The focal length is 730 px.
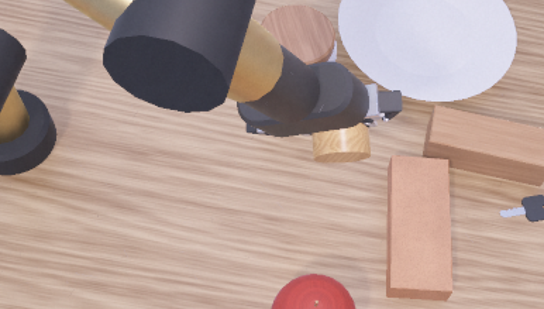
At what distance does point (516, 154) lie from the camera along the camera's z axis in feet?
2.274

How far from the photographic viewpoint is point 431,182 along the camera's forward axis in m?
0.694

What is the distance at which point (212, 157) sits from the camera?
2.422ft

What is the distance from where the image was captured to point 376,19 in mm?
822

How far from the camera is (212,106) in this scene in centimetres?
37.0

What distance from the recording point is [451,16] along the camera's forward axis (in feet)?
2.710

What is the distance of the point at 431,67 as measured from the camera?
791 mm

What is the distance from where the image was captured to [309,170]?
732mm

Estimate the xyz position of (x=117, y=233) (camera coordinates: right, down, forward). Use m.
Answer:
(-0.139, 0.072, 0.699)

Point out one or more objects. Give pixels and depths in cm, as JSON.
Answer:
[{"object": "key", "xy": [530, 209], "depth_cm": 70.9}]
